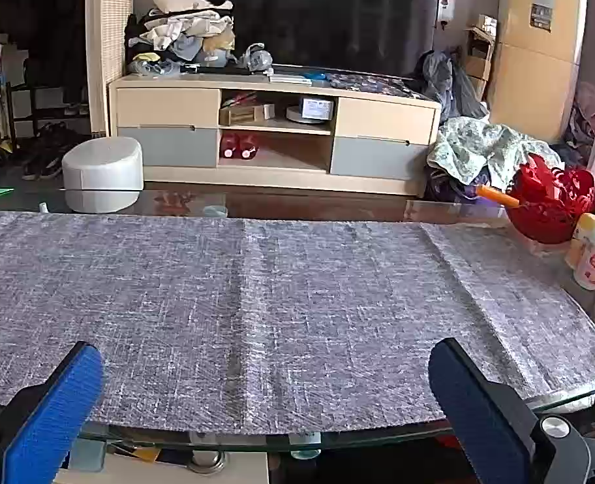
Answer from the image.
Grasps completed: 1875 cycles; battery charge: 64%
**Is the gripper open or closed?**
It is open.

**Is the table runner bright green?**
No, the table runner is grey.

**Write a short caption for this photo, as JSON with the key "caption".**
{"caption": "A glass table with a grey runner in a cluttered living room, facing a TV cabinet"}

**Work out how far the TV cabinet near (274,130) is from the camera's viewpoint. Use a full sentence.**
The range from the camera to the TV cabinet near (274,130) is 1.72 m.

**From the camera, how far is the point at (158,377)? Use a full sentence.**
In camera coordinates, the point at (158,377) has a depth of 0.35 m.

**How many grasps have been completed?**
1875 cycles

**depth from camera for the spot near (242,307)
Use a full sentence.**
Relative to the camera, the spot near (242,307) sits at a depth of 0.45 m.

